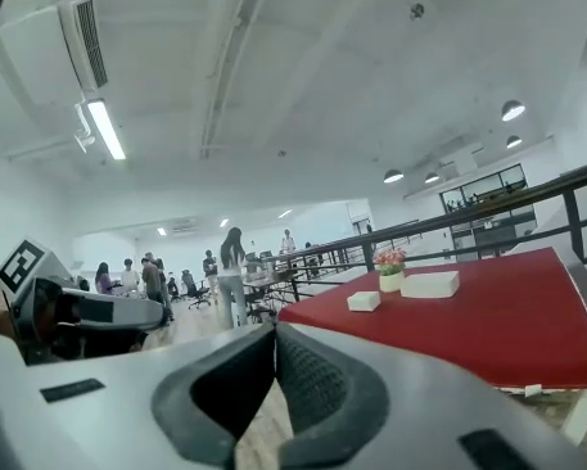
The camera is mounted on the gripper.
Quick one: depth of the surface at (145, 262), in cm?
~338.1 cm.

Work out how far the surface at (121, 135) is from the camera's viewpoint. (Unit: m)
~2.309 m.

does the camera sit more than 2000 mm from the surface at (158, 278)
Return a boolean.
True

